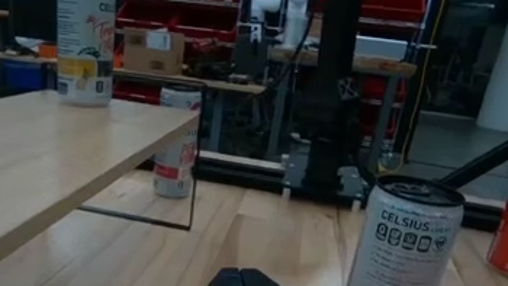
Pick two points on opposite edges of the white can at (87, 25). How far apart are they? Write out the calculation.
Real size ≈ 5.6 cm
Edge pixels: (58, 25), (113, 25)
Size in pixels = 113 - 58 = 55 px
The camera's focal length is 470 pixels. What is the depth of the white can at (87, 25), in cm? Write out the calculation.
Depth = focal length * real size / size in pixels = 470 * 5.6 / 55 = 47.9 cm
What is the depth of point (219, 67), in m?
2.82
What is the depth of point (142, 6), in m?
3.45
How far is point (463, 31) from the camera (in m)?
4.02
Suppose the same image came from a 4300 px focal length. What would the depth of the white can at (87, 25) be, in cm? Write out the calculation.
Depth = focal length * real size / size in pixels = 4300 * 5.6 / 55 = 437.8 cm
